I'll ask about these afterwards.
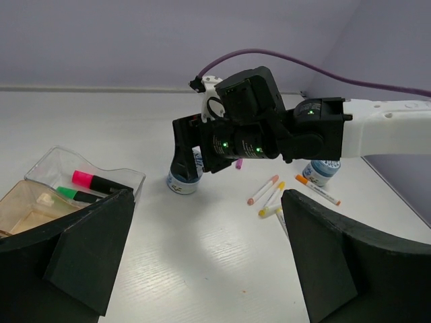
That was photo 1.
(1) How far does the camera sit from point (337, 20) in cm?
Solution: about 86.6 cm
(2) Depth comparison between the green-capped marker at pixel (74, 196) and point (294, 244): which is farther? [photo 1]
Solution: the green-capped marker at pixel (74, 196)
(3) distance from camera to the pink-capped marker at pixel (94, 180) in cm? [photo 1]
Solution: about 45.6 cm
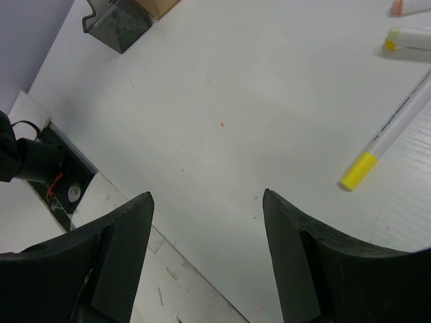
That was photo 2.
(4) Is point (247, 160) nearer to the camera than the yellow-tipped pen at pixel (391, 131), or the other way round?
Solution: the yellow-tipped pen at pixel (391, 131)
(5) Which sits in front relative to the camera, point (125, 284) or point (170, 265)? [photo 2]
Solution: point (125, 284)
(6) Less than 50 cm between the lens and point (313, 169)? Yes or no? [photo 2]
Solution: yes
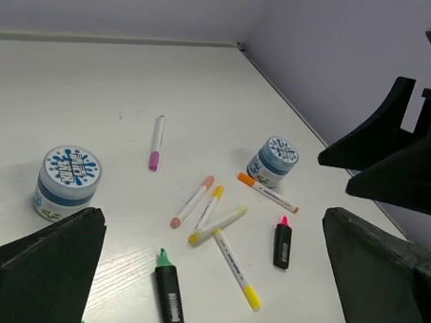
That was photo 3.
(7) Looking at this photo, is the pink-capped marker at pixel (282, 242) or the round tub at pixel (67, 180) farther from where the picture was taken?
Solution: the pink-capped marker
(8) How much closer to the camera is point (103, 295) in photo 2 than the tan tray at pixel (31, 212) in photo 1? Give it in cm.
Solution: 32.4 cm
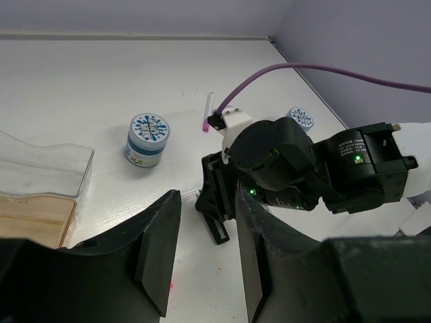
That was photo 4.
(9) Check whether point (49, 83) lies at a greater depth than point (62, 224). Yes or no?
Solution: yes
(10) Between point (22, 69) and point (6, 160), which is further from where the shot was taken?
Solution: point (22, 69)
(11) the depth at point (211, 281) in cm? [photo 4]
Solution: about 39.3 cm
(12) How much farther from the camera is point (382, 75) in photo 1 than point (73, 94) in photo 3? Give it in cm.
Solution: 22.6 cm
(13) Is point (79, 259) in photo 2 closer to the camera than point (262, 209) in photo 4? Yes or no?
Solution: yes
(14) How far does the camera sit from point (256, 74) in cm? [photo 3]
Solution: about 93.7 cm
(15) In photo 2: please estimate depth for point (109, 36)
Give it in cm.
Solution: about 39.1 cm
